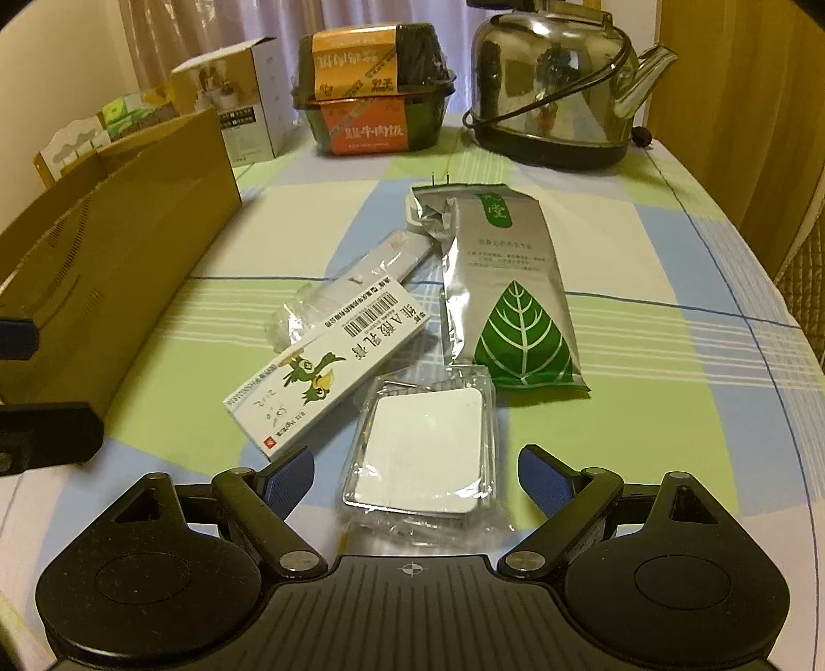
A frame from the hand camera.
Suppose a cable pulls the green leaf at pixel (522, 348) and the steel kettle toward the lens at the same speed. Does the steel kettle arrive first?
no
If a hand at the photo's centre reaches for the steel kettle, does it go right or left?
right
When a scanner sweeps this picture from top to bottom, does it reach the steel kettle later than the green leaf?
no
From the viewpoint of someone looking out from the camera, is the cardboard box at pixel (242, 80) on their left or right?
left
